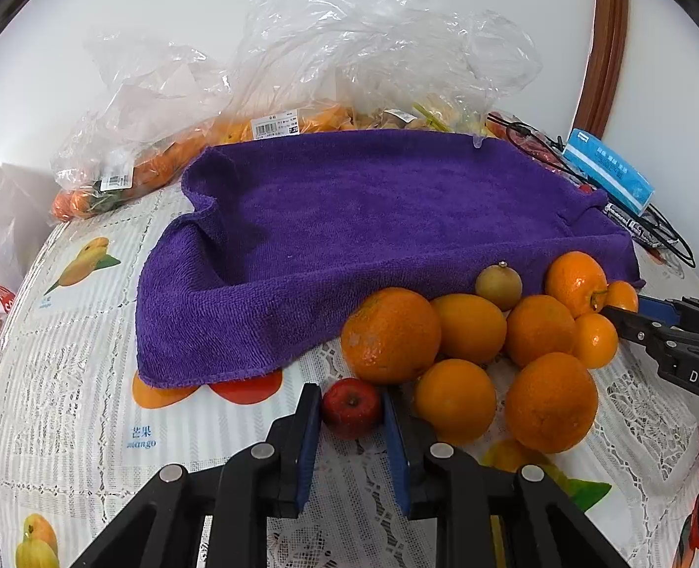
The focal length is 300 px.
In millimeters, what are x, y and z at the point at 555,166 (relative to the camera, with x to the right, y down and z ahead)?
(262, -160, 305)

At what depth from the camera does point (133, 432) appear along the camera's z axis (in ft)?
0.34

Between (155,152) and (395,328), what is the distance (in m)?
0.28

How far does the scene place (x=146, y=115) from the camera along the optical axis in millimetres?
203

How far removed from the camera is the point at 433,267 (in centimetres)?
13.7

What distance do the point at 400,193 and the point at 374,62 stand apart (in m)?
0.17

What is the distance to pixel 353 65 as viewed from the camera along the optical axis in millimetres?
271

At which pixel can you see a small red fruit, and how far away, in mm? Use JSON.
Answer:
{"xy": [351, 406], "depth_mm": 102}

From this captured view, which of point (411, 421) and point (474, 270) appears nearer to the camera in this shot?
point (411, 421)

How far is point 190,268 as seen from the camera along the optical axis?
0.12m

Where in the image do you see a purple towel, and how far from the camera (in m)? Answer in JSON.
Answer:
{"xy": [380, 221], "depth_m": 0.215}

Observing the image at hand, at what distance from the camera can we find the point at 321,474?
0.328 ft

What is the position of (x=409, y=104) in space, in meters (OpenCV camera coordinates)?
(0.075, -0.231, 0.334)

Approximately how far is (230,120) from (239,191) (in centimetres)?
13.7

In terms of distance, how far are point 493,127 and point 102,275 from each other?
0.51 meters

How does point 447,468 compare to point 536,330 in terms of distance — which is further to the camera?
point 536,330

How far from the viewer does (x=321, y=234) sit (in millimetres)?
200

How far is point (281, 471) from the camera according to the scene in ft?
0.21

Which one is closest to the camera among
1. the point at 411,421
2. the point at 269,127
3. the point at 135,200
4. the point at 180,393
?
the point at 411,421
